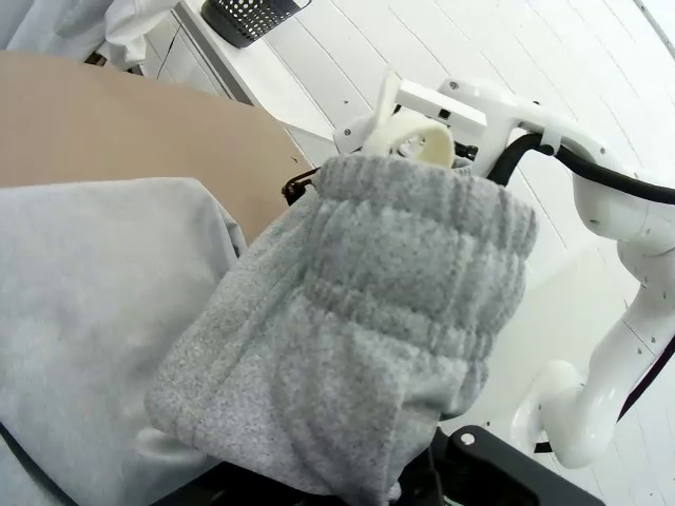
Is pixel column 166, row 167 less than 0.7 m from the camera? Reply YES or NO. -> YES.
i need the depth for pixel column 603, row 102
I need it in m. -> 1.40 m, roughly.
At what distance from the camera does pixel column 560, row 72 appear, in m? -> Roughly 1.42 m.
